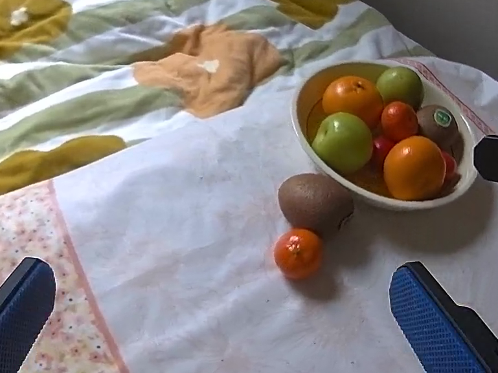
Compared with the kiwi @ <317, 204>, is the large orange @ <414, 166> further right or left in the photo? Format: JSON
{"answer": "right"}
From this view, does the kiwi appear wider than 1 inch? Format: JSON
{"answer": true}
